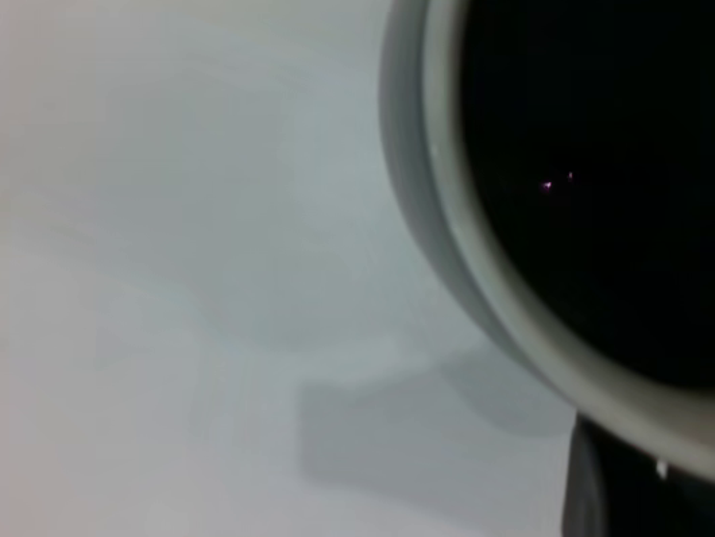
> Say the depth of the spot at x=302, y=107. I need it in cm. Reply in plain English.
From the lens, the spot at x=302, y=107 is about 17.6 cm away.
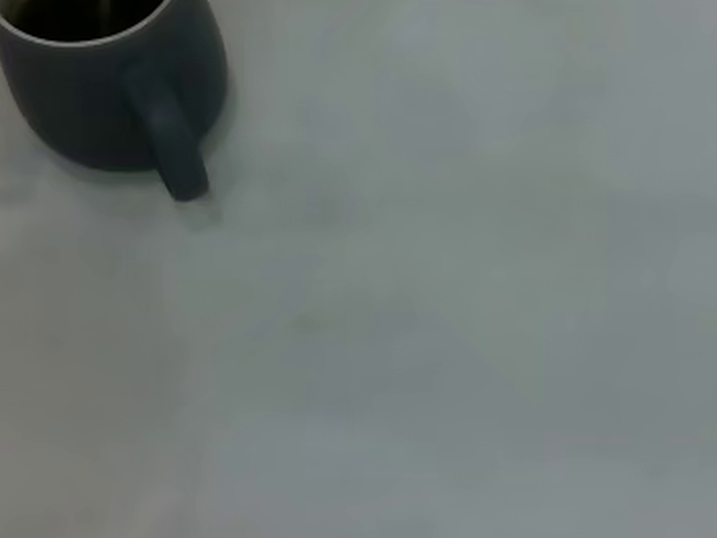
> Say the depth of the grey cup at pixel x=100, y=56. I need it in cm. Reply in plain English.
From the lens, the grey cup at pixel x=100, y=56 is about 50.7 cm away.
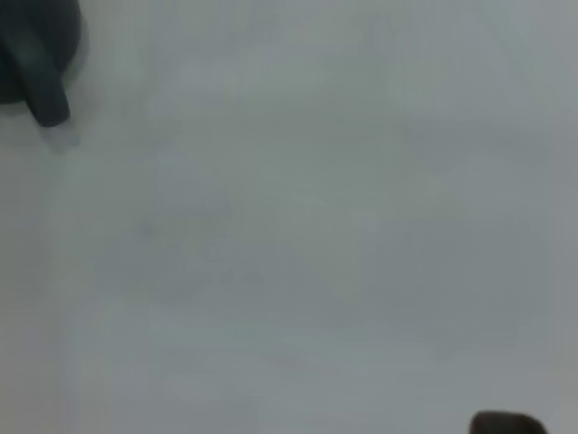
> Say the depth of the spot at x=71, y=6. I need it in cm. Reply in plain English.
From the lens, the spot at x=71, y=6 is about 55.6 cm away.
